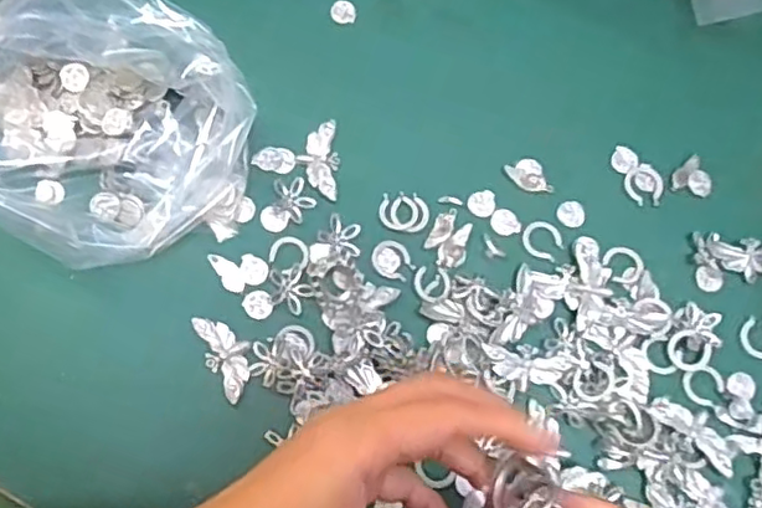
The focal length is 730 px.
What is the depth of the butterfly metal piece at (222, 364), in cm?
38.0
